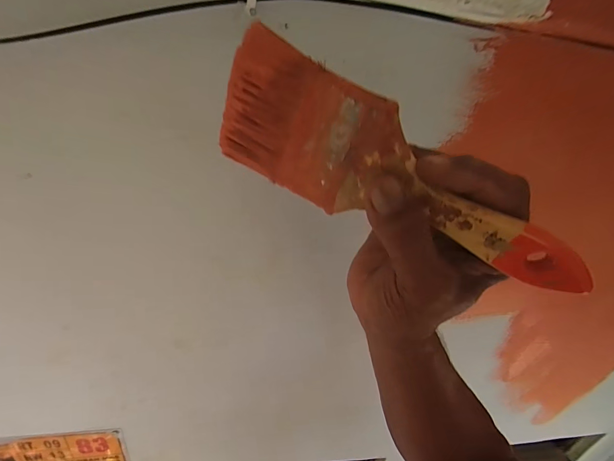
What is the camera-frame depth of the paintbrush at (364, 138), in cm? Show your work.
Opposite edges: (228, 78), (589, 292)
True size parallel to the image plane ≈ 21.5 cm
Size in pixels = √((589 - 228)² + (292 - 78)²) = 420 px
Focal length ≈ 320 px
Depth = focal length × true size / size in pixels = 320 × 21.5 / 420 = 16.4 cm
